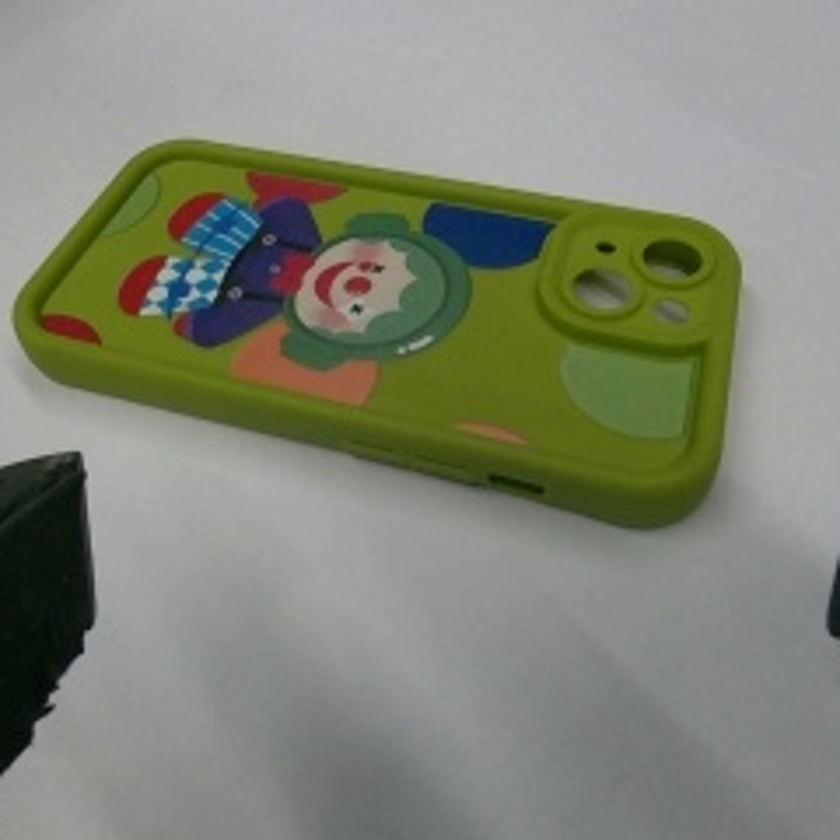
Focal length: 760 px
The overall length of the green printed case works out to 149 millimeters.
